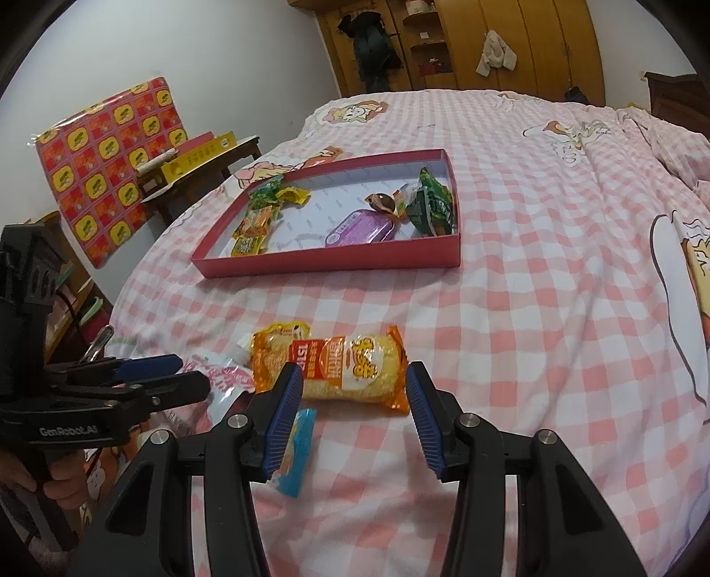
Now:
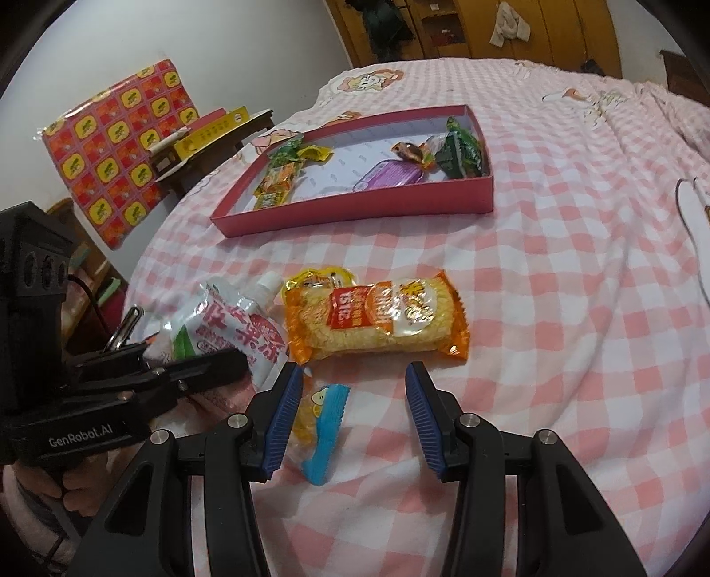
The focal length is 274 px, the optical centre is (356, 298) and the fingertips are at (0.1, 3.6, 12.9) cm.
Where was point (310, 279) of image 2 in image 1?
[275, 331]
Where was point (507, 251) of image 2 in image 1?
[469, 310]
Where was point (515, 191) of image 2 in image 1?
[483, 244]
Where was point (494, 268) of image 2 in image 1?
[454, 327]
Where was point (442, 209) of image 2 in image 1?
[409, 264]
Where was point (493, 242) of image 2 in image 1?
[456, 299]
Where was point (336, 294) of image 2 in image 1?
[294, 345]
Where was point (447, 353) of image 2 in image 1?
[390, 406]
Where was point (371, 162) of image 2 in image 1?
[346, 209]
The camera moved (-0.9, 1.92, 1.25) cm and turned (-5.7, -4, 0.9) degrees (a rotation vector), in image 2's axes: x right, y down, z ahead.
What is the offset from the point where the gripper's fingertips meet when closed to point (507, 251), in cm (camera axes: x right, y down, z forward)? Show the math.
Same point in image 1: (469, 310)
Lens distortion: too large to triangulate
Estimated depth ≈ 15.5 cm
Right of the camera ≈ 9.7 cm
Down from the camera ≈ -3.0 cm
From the fingertips = (right, down, depth) - fingertips = (9.7, -3.0, 15.5) - (0.1, 3.6, 12.9) = (9.6, -6.6, 2.6) cm
Is that point where the fingertips would close? no
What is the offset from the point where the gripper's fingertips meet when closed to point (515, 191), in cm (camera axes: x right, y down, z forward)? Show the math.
Same point in image 1: (483, 244)
Lens distortion: too large to triangulate
Estimated depth ≈ 18.5 cm
Right of the camera ≈ 13.1 cm
Down from the camera ≈ -8.8 cm
From the fingertips = (right, down, depth) - fingertips = (13.1, -8.8, 18.5) - (0.1, 3.6, 12.9) = (13.0, -12.4, 5.6) cm
Is that point where the fingertips would close? no
